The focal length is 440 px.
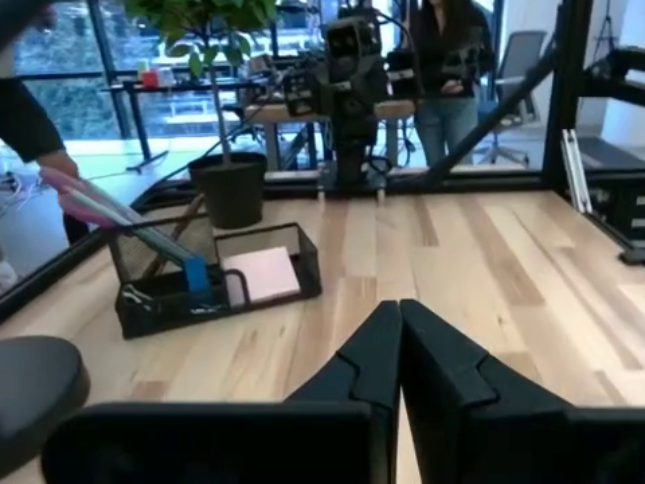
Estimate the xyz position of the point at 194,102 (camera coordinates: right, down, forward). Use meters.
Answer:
(-1.232, -1.348, 4.346)

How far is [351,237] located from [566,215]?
337 mm

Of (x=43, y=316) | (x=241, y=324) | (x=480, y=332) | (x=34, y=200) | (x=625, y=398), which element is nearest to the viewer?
(x=625, y=398)

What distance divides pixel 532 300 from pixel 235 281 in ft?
1.031

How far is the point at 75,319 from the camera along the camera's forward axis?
0.487m

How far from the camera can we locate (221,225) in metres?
0.691

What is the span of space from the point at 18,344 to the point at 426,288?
0.396 metres

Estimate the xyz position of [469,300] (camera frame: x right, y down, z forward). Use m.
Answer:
(0.158, 0.063, 0.453)

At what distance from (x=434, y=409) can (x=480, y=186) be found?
753mm

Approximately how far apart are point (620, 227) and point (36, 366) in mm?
882

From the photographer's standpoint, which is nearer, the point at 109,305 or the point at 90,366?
the point at 90,366

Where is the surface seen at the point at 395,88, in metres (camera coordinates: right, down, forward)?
(0.104, -0.216, 0.606)

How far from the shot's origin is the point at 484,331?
0.402 m

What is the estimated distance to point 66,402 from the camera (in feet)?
1.127

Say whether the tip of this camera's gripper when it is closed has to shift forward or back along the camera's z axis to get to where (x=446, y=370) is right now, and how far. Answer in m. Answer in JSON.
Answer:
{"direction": "back", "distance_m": 0.041}

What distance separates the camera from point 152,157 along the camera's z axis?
4.424 metres

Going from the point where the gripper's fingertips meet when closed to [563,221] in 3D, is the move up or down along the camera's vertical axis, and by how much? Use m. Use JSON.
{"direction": "up", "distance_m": 0.052}

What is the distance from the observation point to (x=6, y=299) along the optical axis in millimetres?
510

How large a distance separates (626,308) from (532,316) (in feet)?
0.324

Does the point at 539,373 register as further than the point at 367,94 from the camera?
No

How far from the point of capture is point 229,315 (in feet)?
1.526

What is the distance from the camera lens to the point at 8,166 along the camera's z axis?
13.944 ft

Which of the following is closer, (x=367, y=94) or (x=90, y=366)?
(x=90, y=366)

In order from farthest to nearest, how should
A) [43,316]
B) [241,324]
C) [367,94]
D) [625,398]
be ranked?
[367,94], [43,316], [241,324], [625,398]

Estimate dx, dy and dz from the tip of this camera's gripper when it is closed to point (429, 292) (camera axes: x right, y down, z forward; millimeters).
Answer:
(99, 36, 367)

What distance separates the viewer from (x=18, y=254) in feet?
9.192

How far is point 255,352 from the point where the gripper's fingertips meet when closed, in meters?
0.320
